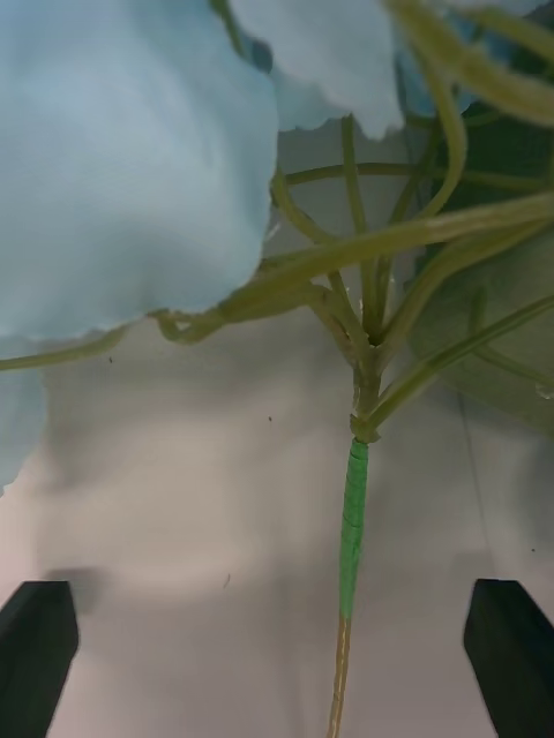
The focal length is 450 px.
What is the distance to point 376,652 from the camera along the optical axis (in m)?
0.125

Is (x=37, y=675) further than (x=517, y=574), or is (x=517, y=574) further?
(x=517, y=574)

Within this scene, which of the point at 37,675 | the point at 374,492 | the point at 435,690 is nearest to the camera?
the point at 37,675

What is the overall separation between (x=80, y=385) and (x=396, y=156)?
0.263 feet

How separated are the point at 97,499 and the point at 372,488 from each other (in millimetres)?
65

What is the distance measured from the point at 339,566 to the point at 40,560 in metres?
0.072

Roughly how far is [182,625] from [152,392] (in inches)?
2.44

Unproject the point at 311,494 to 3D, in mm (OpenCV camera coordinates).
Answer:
(9, 30, 109)

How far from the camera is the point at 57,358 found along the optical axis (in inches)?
3.59

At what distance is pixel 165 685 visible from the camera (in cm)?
11.7

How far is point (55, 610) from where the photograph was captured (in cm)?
9.7

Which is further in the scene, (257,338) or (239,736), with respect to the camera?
(239,736)

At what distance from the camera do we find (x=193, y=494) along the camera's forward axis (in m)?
0.105

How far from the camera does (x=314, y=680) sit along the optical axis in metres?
0.124

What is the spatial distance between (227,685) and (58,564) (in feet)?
0.187

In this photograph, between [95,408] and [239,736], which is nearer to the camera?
[95,408]

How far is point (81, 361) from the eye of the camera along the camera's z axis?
9.3 centimetres

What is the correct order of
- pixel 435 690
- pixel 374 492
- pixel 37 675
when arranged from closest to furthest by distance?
pixel 37 675
pixel 374 492
pixel 435 690

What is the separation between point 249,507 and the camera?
10.8cm

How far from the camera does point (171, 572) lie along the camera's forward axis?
10.9 cm

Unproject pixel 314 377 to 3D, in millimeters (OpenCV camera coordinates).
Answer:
(9, 2, 102)

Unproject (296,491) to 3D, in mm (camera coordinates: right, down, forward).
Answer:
(5, 29, 108)

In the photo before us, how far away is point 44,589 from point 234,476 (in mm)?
48
